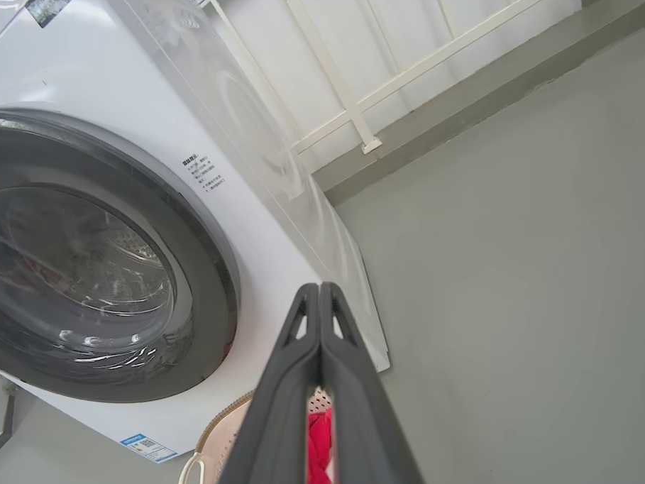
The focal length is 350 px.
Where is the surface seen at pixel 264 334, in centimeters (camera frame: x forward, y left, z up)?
(59.6, 10.4, -16.3)

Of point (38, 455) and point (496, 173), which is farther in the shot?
point (38, 455)

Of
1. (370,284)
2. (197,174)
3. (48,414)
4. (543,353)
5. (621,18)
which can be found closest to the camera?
(197,174)

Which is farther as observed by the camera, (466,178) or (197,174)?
(466,178)

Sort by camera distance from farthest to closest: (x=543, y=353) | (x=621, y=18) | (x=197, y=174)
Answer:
(x=621, y=18) → (x=543, y=353) → (x=197, y=174)

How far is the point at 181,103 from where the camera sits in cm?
41.3

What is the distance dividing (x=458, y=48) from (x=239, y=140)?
113.2 centimetres

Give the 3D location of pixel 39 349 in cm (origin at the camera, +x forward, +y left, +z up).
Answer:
(58.3, 51.2, -19.3)

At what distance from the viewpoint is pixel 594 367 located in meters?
0.502

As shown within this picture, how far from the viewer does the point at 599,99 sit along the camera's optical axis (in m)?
1.008

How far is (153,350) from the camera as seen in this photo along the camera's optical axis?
587mm

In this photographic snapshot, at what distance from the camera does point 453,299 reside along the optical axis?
74.7cm

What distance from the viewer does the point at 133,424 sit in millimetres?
716

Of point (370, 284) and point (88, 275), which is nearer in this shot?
point (88, 275)

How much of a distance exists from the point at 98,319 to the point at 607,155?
3.770 ft

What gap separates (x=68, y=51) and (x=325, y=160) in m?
1.274

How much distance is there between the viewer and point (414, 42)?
4.502 feet

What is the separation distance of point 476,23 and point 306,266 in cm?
129.1

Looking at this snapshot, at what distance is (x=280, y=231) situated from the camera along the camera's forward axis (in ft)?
1.640

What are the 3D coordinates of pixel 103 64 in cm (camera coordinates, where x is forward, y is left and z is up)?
(38.7, 24.7, 20.0)

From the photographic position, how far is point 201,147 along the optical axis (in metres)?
0.438

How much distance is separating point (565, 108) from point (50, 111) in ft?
4.149

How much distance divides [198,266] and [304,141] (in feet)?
3.481
